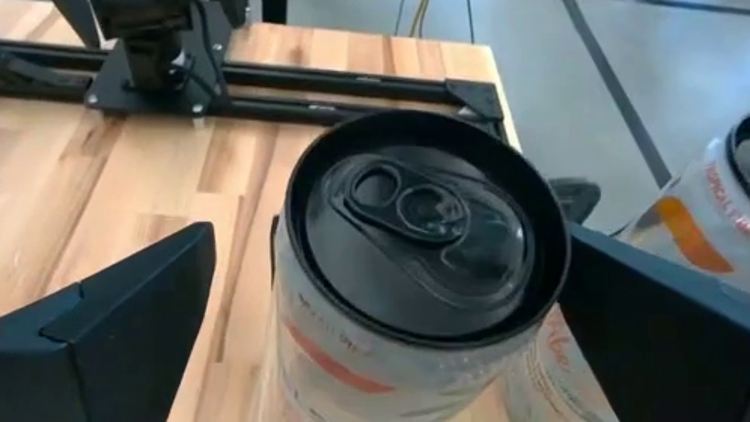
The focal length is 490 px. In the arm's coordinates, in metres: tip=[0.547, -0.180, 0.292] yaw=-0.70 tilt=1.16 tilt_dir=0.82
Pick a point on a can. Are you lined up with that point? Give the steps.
Can: at (411, 207)
Going straight down, the gripper lands at: (387, 239)
Error right in the image ≈ 0.002 m
Error up in the image ≈ -0.004 m
Image right, in the arm's axes = (cos(yaw), sin(yaw)) = (cos(-0.70), sin(-0.70)) = (0.765, -0.644)
Image up, in the arm's axes = (-sin(yaw), cos(yaw)) = (0.644, 0.765)
Move = error right · image right + error up · image up = 0.002 · (0.765, -0.644) + (-0.004) · (0.644, 0.765) = (-0.001, -0.004) m
New position = tip + move = (0.547, -0.180) + (-0.001, -0.004) = (0.546, -0.184) m
Length of the move = √((-0.001)² + (-0.004)²) = 0.004 m
Lined up (within 0.02 m)? 0.004 < 0.02, so yes
